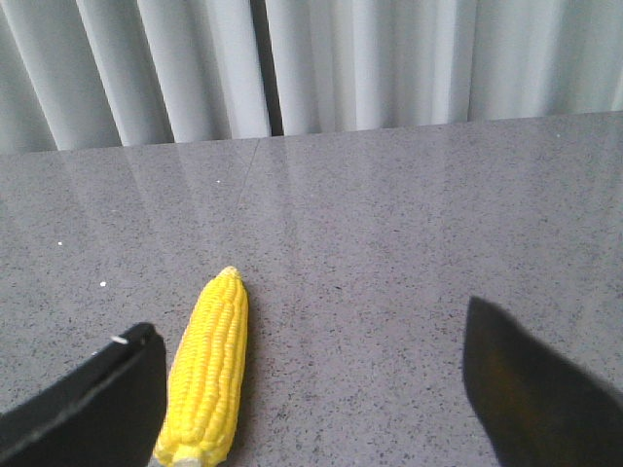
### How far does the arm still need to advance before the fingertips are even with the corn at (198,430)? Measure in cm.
12 centimeters

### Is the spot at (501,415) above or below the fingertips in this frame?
below

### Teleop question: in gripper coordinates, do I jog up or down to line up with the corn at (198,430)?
down

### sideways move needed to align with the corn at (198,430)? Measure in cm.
left 7 centimeters

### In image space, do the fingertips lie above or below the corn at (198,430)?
above

